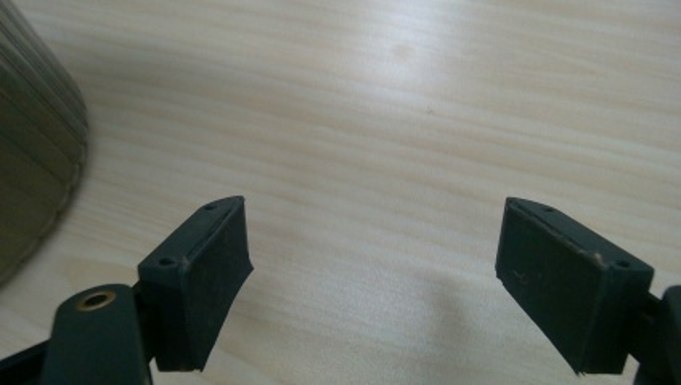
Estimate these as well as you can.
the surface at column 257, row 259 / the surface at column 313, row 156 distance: 2.0 inches.
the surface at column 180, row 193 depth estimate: 5.9 inches.
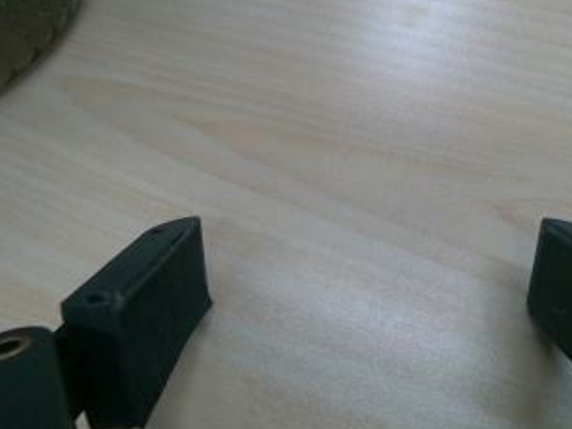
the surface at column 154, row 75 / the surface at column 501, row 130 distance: 4.7 inches.
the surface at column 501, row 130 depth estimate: 4.9 inches.
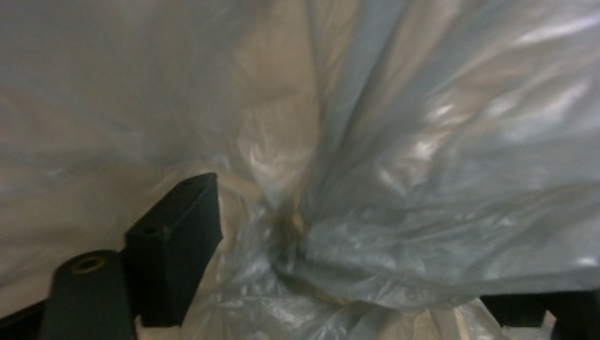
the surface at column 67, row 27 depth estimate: 6.5 inches.
